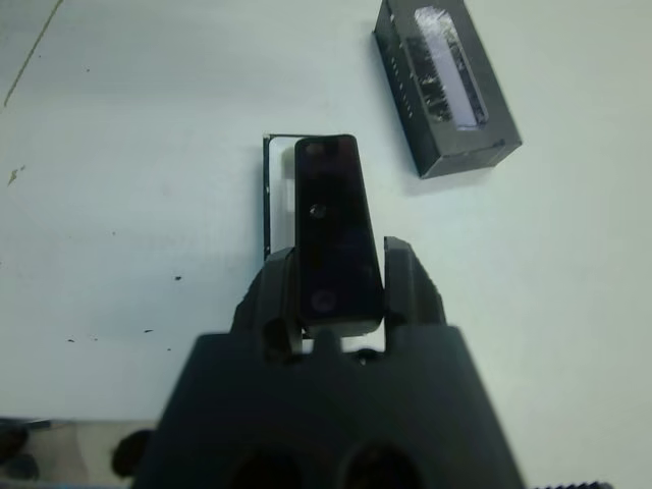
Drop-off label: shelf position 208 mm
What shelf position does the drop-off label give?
208 mm
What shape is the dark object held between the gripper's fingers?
It is a long rectangular block with slightly rounded corners.
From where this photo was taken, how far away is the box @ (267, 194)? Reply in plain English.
I'd estimate 15.2 cm.
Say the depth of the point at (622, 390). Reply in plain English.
Around 17.5 cm.
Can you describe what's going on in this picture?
A dark gripper reaches over a pale surface, with a glossy black item between its fingers. Another dark box with a pale strip on top rests toward the upper right. The surface has a few small dark specks and scratches on it.
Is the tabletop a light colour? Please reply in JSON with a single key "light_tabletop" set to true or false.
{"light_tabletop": true}
